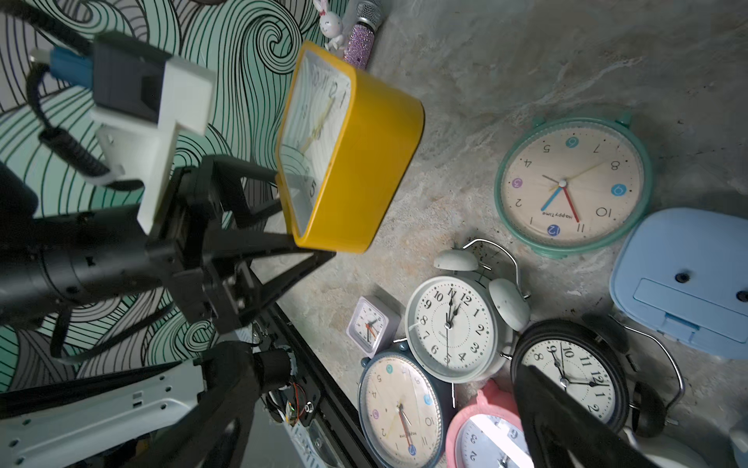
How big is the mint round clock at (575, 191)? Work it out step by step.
Physical size ≈ 11.8 cm
Endpoints: (558, 120), (589, 249)
Size in pixels = √((589 − 558)² + (249 − 120)²) = 133 px
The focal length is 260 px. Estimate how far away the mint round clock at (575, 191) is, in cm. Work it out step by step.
Depth = focal length × physical size / size in pixels = 260 × 11.8 / 133 = 23.1 cm
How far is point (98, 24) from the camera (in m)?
0.395
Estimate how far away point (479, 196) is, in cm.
32.7
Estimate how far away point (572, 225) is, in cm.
24.2
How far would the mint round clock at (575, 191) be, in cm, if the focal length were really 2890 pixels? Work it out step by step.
Depth = focal length × physical size / size in pixels = 2890 × 11.8 / 133 = 256.4 cm
